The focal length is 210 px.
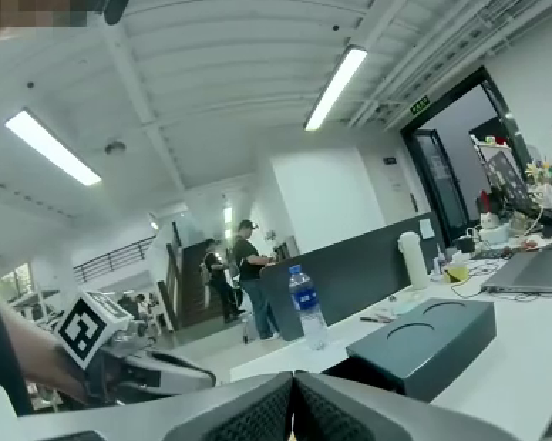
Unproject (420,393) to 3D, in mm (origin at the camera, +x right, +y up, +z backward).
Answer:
(182, -211, -180)

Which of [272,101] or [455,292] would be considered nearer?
[455,292]

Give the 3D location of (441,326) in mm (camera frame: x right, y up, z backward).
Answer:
(263, -158, -256)

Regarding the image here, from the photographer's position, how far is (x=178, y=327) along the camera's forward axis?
3131 mm

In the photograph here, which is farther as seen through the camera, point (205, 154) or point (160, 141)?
point (205, 154)

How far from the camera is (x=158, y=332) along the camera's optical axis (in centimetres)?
302.2

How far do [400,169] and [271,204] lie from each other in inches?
92.87

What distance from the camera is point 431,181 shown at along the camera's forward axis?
3380 millimetres

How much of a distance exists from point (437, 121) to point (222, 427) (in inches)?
192.12

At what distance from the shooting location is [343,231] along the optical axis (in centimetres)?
290.3

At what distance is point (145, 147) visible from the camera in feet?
8.20

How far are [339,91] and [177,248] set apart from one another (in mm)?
3285

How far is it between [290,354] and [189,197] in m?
3.75

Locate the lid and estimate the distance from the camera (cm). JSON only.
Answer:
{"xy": [426, 343], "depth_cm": 23.3}

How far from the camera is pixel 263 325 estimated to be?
2881mm

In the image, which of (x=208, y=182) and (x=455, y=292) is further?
(x=208, y=182)

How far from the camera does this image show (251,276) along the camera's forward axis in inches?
104.37

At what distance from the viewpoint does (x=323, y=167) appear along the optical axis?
3095mm
